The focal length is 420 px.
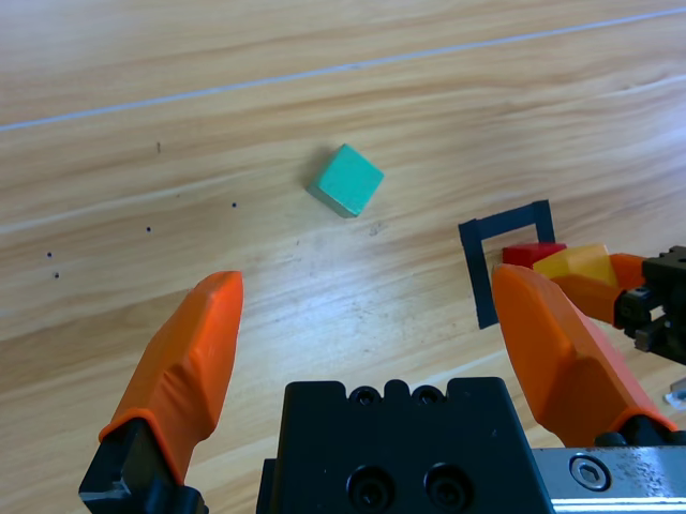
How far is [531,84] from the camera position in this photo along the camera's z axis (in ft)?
1.30

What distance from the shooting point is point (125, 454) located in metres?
0.07

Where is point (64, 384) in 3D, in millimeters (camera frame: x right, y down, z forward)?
(-206, 93, 310)

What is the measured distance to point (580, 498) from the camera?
0.211 feet

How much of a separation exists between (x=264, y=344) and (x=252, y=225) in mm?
98

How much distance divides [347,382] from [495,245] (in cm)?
18.8

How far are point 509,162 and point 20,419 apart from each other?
0.45 metres

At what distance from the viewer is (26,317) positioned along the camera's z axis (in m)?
0.30

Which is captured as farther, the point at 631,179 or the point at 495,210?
the point at 631,179

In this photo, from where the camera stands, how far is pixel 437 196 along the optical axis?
0.38 metres

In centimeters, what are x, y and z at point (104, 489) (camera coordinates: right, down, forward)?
(-3.9, 3.8, 6.8)

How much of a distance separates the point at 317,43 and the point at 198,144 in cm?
12.7

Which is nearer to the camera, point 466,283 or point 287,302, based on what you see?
point 287,302

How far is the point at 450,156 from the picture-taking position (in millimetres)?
380

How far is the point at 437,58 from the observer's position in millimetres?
371

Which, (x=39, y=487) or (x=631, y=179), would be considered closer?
(x=39, y=487)

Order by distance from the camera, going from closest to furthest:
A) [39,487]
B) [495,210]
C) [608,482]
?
[608,482] → [39,487] → [495,210]

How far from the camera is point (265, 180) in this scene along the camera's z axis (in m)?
0.34

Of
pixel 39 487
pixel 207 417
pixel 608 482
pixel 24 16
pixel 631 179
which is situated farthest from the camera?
pixel 631 179

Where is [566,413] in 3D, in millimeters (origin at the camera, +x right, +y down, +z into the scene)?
(53, 36, 99)

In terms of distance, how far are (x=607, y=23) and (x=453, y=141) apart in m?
0.21

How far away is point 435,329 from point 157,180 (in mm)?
267

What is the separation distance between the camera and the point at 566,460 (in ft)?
0.22
